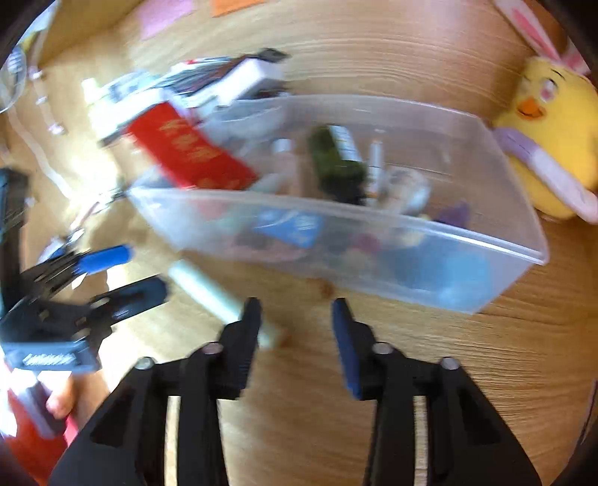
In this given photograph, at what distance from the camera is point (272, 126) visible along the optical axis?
0.236 metres

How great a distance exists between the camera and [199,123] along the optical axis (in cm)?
26.8

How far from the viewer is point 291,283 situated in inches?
6.17

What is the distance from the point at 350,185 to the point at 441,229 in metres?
0.099

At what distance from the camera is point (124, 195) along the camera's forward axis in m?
0.310

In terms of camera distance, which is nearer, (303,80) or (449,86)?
(449,86)

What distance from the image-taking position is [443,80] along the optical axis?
0.186 metres

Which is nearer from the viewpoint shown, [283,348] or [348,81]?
[283,348]

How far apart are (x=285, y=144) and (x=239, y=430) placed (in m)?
0.255

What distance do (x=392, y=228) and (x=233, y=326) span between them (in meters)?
0.077

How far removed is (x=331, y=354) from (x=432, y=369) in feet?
0.216

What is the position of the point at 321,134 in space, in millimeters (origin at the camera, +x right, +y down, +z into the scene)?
(22, -92, 170)

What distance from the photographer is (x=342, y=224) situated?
0.093 metres

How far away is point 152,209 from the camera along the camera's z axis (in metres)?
0.150

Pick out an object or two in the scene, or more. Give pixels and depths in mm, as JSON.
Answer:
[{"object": "tube", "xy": [209, 292], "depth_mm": 151}]

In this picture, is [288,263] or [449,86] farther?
[449,86]

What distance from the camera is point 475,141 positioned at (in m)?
0.136

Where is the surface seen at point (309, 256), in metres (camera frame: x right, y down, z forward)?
(0.008, 0.004, 0.129)
